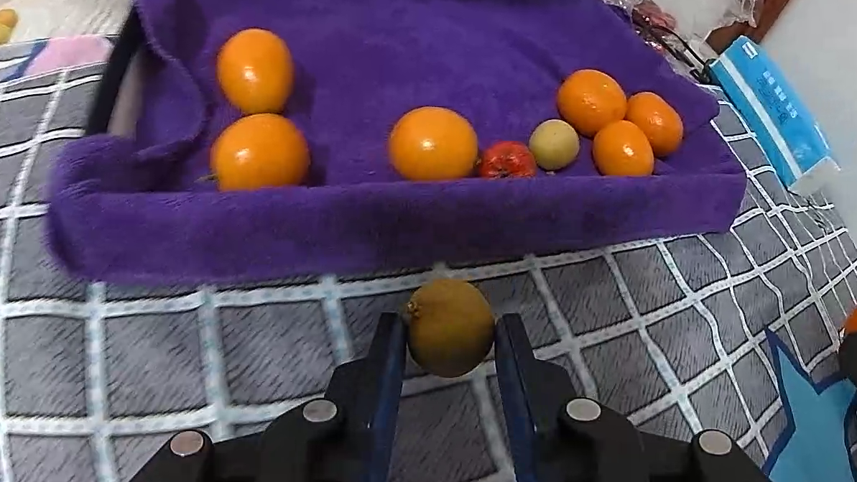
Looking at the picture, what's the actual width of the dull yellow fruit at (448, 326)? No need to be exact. about 2cm
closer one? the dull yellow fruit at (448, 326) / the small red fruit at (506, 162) the dull yellow fruit
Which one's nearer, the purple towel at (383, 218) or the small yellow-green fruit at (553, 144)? the purple towel
